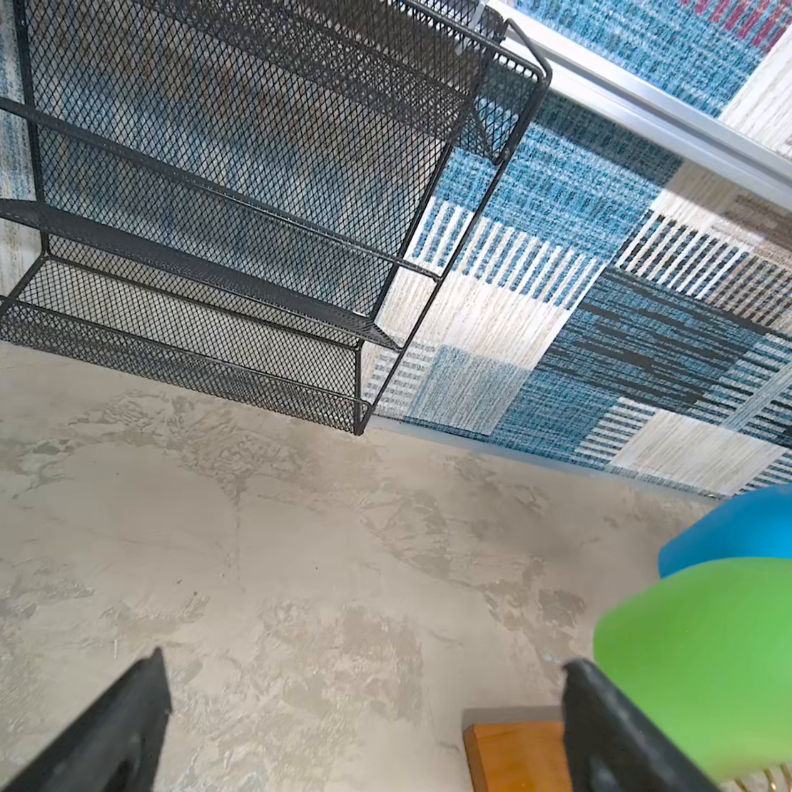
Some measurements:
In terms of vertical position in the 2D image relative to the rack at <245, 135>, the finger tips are further down.
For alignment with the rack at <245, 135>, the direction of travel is left.
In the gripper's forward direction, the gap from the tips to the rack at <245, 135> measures 413 millimeters.
